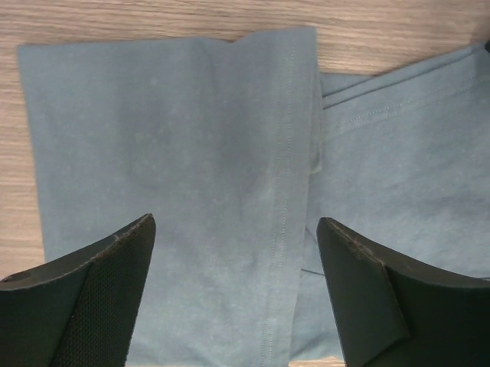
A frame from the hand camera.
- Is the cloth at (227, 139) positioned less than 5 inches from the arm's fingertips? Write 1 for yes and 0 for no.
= 1
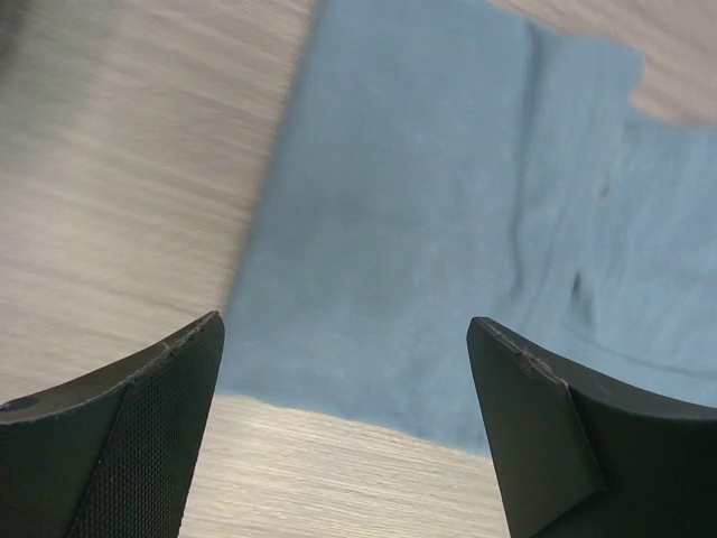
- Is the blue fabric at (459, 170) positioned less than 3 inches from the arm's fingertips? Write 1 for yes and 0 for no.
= 0
